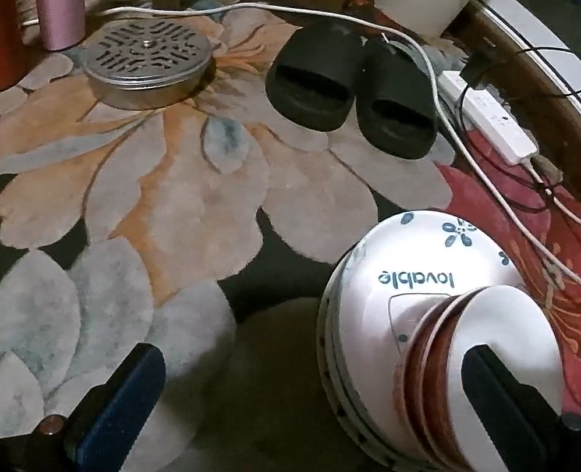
<question>I want to know how far the point at (255, 227) is from the point at (419, 285). Measure in m. Reply in plain English.</question>
<answer>The distance is about 0.136 m.</answer>
<question>How far back from the point at (436, 449) is the point at (255, 227) along the optical axis (m)? Reply in plain English.</question>
<answer>0.140 m farther.</answer>
<question>Depth to the point at (170, 73), please. Measure in m. Reply in plain English.</question>
<answer>The camera is 0.301 m from the point at (170, 73).</answer>
<question>ok so the point at (403, 416) and the point at (308, 157), which one is further away from the camera in this shot
Reply in plain English.</question>
<answer>The point at (308, 157) is the more distant one.</answer>
<question>Where along the depth axis is the point at (419, 285), counting from the camera (m)? Reply in plain English.</question>
<answer>About 0.259 m from the camera.</answer>
<question>From the camera, how far is the point at (464, 379) (m)? Reply in plain English.</question>
<answer>Somewhere near 0.104 m.</answer>
<question>From the point at (464, 379), how far is the point at (308, 157) (m)? Reply in plain English.</question>
<answer>Approximately 0.270 m.</answer>
